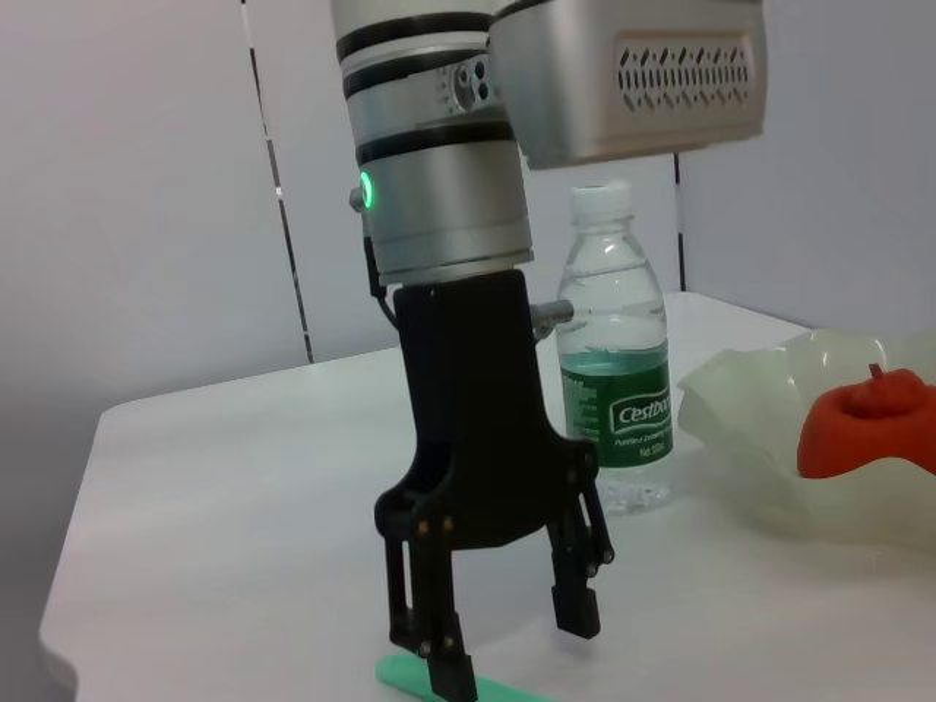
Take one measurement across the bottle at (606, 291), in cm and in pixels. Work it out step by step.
True span: about 15.3 cm
Edge pixels: (594, 187), (627, 467)
Span in pixels = sqrt((627 - 594)^2 + (467 - 187)^2) = 282 px
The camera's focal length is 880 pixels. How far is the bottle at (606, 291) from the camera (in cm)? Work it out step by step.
Distance = focal length * true span / span in pixels = 880 * 15.3 / 282 = 47.7 cm
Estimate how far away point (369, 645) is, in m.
0.409
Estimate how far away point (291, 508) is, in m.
0.563
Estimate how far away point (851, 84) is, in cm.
68.4
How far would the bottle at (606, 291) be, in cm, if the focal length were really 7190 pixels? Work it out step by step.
Distance = focal length * true span / span in pixels = 7190 * 15.3 / 282 = 390.1 cm
